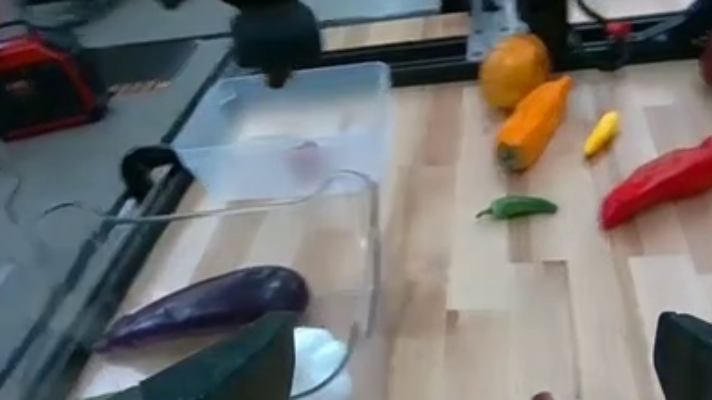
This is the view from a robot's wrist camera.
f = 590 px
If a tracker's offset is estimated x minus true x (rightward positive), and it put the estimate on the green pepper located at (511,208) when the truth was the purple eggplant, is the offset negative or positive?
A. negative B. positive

B. positive

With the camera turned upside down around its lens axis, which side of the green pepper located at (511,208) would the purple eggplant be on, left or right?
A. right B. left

A. right

